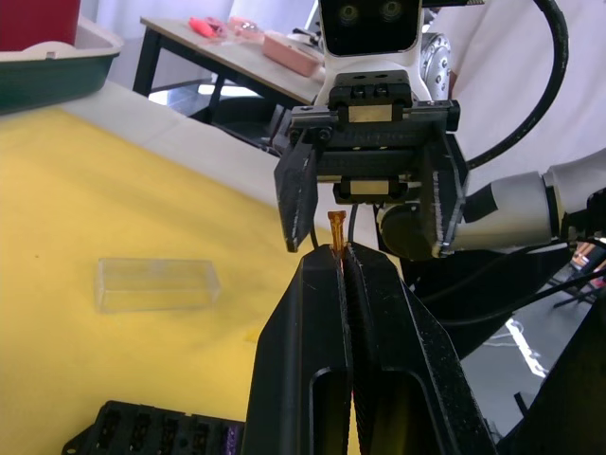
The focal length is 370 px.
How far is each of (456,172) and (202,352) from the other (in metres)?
0.221

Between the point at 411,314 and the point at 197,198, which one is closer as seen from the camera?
the point at 411,314

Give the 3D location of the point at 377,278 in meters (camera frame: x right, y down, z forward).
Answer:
(0.015, 0.011, 0.075)

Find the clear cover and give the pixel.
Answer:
(156, 282)

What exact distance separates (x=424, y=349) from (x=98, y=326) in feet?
0.845

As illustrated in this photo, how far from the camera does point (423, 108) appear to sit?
154 mm

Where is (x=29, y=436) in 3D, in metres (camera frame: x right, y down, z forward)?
(-0.141, 0.110, 0.190)

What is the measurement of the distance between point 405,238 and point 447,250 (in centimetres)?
21.6

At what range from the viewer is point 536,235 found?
0.287m

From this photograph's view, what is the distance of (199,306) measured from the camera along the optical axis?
306 mm

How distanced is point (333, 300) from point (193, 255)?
0.306 metres

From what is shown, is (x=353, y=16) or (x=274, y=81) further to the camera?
(x=274, y=81)

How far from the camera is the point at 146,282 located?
0.302 m

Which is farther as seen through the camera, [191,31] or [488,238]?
[191,31]

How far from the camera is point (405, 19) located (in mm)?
154

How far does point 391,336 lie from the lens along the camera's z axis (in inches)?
2.44

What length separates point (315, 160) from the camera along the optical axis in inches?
6.31

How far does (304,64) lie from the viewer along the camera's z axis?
1.220m
